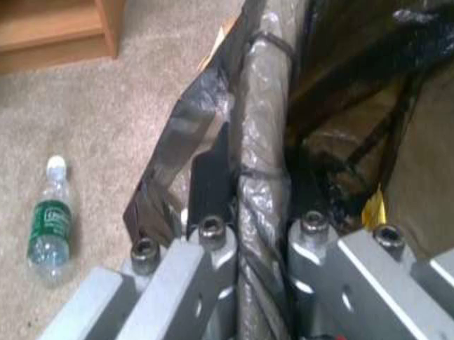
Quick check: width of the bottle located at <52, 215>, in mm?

61 mm.

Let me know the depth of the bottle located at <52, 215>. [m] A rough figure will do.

0.58 m.

